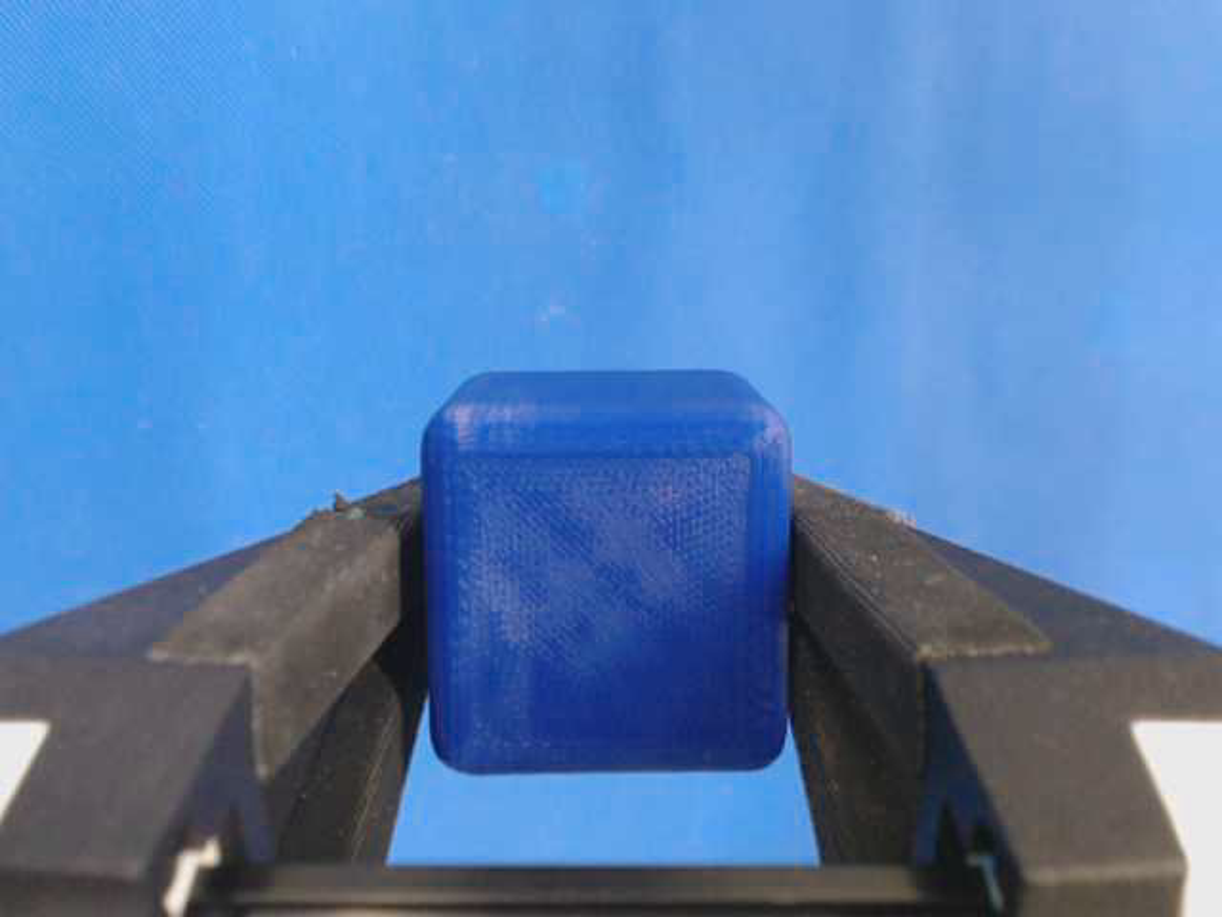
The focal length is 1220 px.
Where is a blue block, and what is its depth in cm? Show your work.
Location: (608, 568)
Endpoints: (426, 574), (788, 569)
Size in pixels = √((788 − 426)² + (574 − 569)²) = 362 px
True size ≈ 3.7 cm
Distance = focal length × true size ÷ size in pixels = 1220 × 3.7 ÷ 362 = 12.5 cm
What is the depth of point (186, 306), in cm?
27.8
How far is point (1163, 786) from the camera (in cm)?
8.7
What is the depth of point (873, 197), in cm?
28.5
